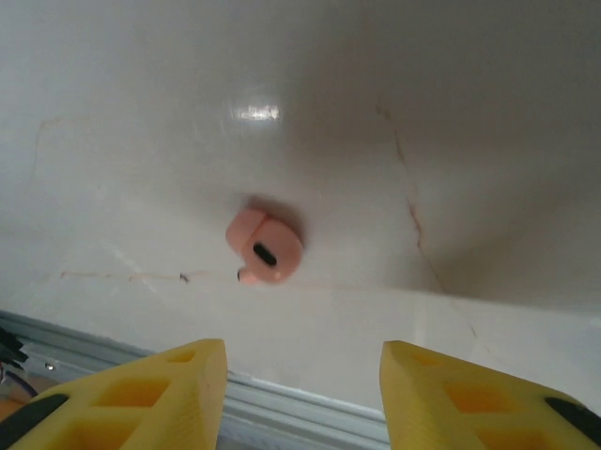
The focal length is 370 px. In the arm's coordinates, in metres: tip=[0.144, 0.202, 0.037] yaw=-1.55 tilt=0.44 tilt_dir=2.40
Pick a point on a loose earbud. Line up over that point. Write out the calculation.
Loose earbud: at (265, 246)
Where the gripper would land: (329, 281)
Gap right in the image ≈ -0.015 m
Gap up in the image ≈ 0.022 m
Image right, in the arm's axes = (cos(yaw), sin(yaw)) = (cos(-1.55), sin(-1.55)) = (0.021, -1.000)
Image up, in the arm's axes = (-sin(yaw), cos(yaw)) = (1.000, 0.021)
Move = gap right × image right + gap up × image up = -0.015 × (0.021, -1.000) + 0.022 × (1.000, 0.021) = (0.022, 0.015) m
Goal = tip + move = (0.144, 0.202) + (0.022, 0.015) = (0.166, 0.217) m
Distance to move = √(0.022² + 0.015²) = 0.027 m
Lined up before the move (within 0.02 m)? 0.027 ≥ 0.02, so no
